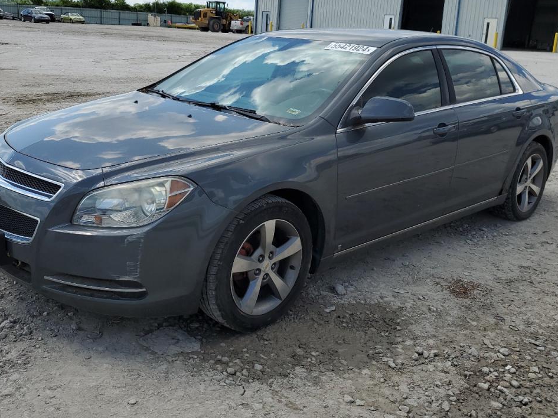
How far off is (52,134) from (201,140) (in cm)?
89

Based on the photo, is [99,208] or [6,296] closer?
[99,208]

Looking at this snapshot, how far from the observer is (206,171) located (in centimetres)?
307

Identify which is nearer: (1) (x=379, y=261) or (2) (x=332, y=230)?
(2) (x=332, y=230)

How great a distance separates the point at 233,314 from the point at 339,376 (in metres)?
0.63

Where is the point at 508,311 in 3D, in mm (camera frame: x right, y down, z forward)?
(1428, 638, 3931)

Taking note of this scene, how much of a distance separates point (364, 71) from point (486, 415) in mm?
2131

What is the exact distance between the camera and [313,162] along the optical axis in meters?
3.49

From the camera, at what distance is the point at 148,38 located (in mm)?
34426

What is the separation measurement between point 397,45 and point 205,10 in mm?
51295

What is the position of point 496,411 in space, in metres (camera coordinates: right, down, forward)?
(1.00, 0.93, 2.92)

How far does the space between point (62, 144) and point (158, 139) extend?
52 cm

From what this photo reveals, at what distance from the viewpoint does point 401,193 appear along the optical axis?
413cm

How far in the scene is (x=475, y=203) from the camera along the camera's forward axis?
4971 millimetres

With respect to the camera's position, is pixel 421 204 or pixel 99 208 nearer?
pixel 99 208

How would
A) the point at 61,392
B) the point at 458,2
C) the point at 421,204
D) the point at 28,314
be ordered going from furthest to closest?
1. the point at 458,2
2. the point at 421,204
3. the point at 28,314
4. the point at 61,392

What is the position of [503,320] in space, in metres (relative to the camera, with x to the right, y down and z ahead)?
(1.36, 0.67, 3.80)

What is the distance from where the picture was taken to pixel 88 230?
2922 mm

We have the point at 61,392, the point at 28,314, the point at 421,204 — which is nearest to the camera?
the point at 61,392

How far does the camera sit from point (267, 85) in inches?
159

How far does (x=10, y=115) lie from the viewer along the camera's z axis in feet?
30.0

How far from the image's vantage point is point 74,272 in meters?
2.98

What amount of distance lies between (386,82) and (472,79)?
1134mm
